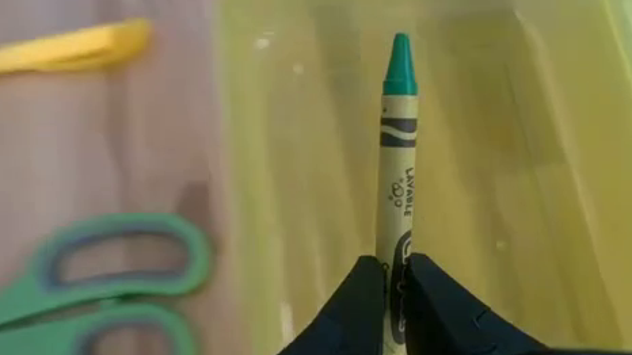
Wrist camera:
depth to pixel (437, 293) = 0.077 metres
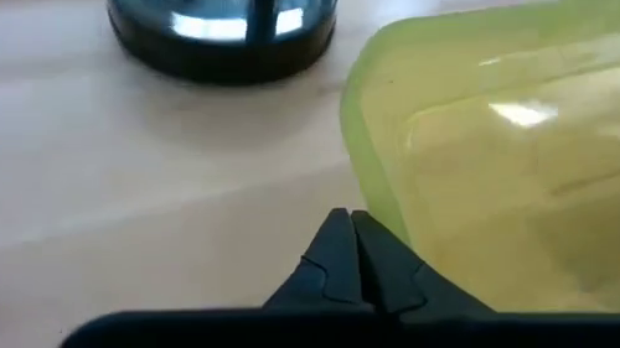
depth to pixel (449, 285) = 0.066 metres
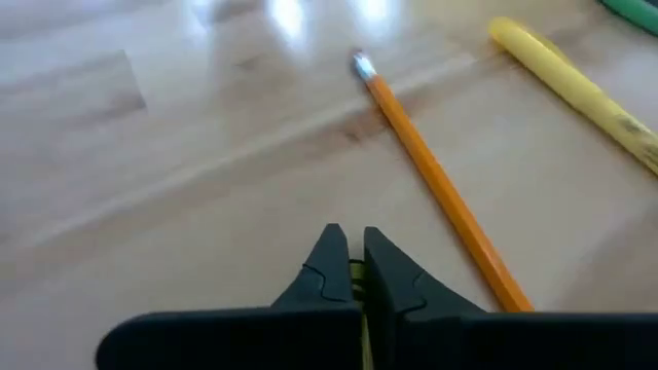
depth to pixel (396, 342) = 0.066 metres
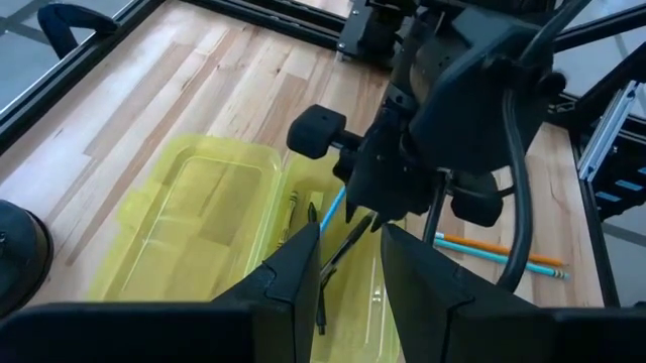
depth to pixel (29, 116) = 0.378 metres
